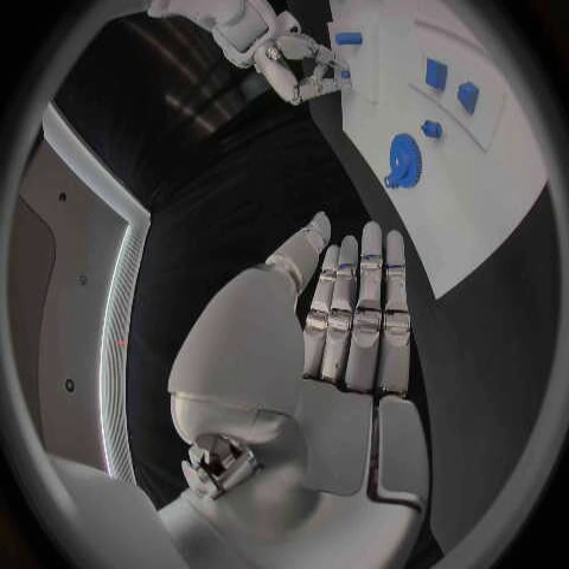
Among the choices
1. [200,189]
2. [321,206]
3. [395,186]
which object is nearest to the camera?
[395,186]

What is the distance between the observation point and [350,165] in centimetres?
37.8

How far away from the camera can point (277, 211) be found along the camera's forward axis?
35.76 inches

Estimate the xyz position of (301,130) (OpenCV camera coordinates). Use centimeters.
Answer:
(11.2, -94.4, 103.2)

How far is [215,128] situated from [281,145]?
0.539 m

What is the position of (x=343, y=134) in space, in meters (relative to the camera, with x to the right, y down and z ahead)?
(0.149, -0.318, 0.345)

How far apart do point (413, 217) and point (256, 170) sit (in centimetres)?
109.9

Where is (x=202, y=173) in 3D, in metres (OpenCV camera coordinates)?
(-0.767, -0.797, 1.213)

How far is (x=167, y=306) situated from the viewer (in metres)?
0.962

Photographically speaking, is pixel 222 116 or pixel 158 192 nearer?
pixel 222 116

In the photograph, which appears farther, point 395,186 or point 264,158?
point 264,158

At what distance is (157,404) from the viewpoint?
804mm

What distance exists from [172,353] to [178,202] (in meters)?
1.053

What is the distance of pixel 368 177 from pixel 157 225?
1.737 metres

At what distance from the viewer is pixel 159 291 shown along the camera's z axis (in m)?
1.020

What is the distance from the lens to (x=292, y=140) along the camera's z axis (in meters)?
1.027

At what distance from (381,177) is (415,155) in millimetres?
122

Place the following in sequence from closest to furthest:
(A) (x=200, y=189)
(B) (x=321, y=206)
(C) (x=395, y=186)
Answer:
1. (C) (x=395, y=186)
2. (B) (x=321, y=206)
3. (A) (x=200, y=189)

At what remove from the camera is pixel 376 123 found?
18.8 cm

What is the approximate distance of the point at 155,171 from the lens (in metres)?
1.019

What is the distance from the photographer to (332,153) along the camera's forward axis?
0.894 meters

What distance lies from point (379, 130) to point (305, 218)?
66.8 centimetres

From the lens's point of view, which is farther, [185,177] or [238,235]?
[185,177]
